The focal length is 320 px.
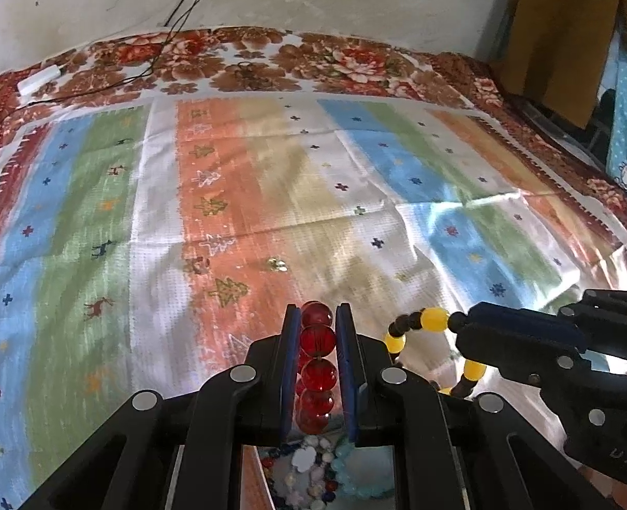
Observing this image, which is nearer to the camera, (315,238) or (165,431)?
(165,431)

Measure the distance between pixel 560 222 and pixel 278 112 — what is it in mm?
647

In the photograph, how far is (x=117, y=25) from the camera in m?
0.636

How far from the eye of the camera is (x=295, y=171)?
46.8 centimetres

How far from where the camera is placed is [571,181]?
2.281 feet

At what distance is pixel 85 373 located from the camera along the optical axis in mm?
216

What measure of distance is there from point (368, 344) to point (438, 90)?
42.81 inches

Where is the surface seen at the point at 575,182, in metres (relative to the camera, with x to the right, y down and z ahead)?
(0.780, -0.204, 0.690)

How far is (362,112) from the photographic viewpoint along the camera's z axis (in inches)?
26.78

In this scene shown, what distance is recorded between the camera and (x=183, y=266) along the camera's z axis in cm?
32.4

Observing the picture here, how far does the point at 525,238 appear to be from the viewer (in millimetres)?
465

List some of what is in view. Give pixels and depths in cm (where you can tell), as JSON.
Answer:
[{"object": "floral bedspread", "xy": [259, 60], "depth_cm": 76.0}, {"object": "red bead bracelet", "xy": [317, 367]}, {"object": "striped cloth", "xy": [259, 206], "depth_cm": 40.8}]

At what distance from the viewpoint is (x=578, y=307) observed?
0.111m

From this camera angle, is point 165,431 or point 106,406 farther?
point 106,406

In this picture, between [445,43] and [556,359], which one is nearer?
[556,359]

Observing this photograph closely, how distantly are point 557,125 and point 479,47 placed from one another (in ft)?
1.636

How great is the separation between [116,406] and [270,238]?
250 mm

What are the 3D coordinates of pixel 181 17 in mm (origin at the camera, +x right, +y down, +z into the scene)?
(-406, -713, 706)
